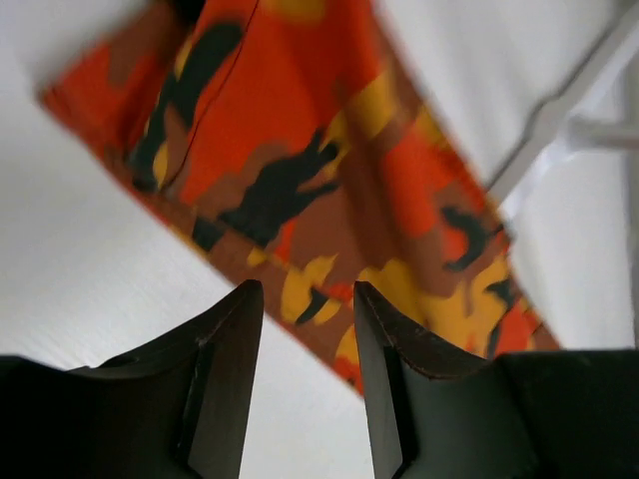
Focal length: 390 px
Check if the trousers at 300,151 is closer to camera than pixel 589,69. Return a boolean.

True

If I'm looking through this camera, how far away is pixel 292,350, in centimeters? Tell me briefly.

Pixel 292,350 sits 28.6 centimeters from the camera.

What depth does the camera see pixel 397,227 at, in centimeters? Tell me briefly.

The range from the camera to pixel 397,227 is 26.7 centimeters.

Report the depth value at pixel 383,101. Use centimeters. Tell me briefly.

The z-distance from the camera to pixel 383,101 is 21.1 centimeters.

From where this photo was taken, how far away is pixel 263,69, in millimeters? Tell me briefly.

The camera is separated from pixel 263,69 by 211 millimeters.

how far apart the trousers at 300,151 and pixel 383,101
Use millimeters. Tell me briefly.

The distance of the trousers at 300,151 from pixel 383,101 is about 59 millimeters.

